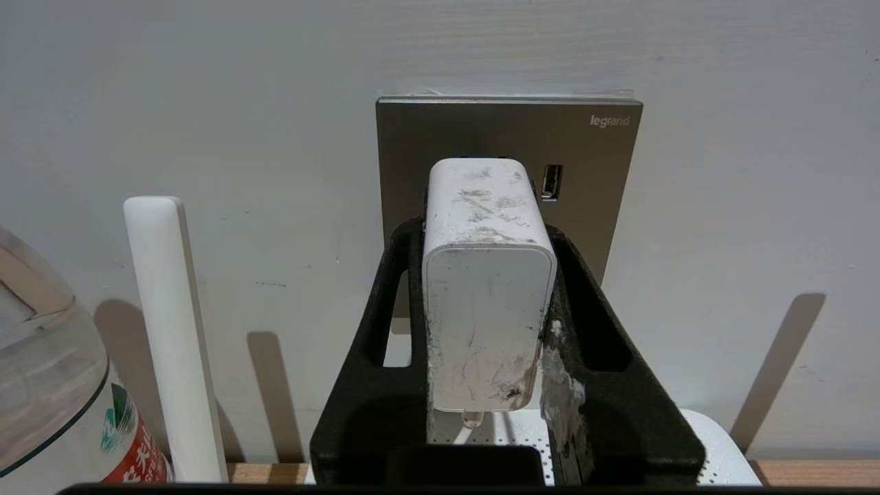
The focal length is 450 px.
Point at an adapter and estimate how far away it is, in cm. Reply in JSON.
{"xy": [489, 289], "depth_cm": 9.9}
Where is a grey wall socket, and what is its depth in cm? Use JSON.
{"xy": [591, 159], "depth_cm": 15.6}
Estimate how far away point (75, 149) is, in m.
0.165
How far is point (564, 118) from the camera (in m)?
0.149
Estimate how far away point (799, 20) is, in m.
0.144
